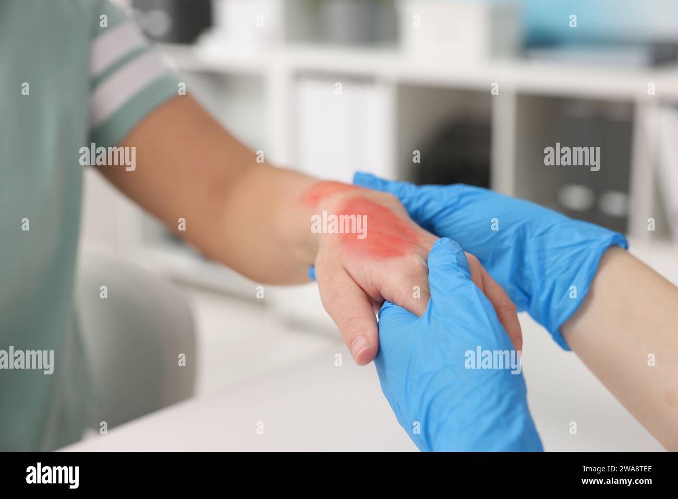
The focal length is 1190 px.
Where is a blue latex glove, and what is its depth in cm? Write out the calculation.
Pixel: (516, 243)
Edge pixels: (355, 174), (589, 284)
Size in pixels = √((589 - 355)² + (284 - 174)²) = 259 px
True size ≈ 19.2 cm
Depth = focal length · true size / size in pixels = 1190 · 19.2 / 259 = 88.2 cm
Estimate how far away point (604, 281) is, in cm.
86.3
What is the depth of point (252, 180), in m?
0.988
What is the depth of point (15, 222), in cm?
94.1
